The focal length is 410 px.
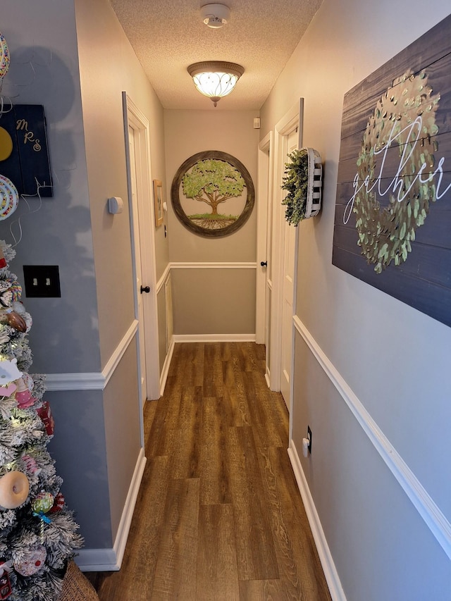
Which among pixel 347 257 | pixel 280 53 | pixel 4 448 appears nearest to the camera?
pixel 4 448

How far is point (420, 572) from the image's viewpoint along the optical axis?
0.97 meters

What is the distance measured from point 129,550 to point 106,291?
119cm

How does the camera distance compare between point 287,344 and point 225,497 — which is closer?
point 225,497

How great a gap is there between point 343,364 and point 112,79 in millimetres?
1568

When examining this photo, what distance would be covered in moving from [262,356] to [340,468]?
2.56 m

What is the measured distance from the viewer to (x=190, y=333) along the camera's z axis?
15.0 ft

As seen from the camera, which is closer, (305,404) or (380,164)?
(380,164)

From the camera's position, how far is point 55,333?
5.14 ft

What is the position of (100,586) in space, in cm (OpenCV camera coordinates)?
(-51, 117, 169)

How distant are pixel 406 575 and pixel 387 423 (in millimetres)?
366

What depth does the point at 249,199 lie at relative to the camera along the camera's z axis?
13.8ft

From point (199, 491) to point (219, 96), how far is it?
2525mm

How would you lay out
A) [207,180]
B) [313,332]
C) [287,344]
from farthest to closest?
[207,180]
[287,344]
[313,332]

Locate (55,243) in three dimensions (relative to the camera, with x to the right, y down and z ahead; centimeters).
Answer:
(-62, -21, 149)

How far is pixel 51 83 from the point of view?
1.39 m

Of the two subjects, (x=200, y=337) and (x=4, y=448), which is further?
(x=200, y=337)

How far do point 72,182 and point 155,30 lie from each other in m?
1.15

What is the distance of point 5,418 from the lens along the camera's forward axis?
115 centimetres

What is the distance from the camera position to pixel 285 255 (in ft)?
10.0

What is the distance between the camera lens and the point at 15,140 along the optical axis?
1411 mm

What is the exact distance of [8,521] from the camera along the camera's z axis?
1.12 meters

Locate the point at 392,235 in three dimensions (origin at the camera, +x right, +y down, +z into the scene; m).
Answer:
(0.43, -0.17, 1.05)
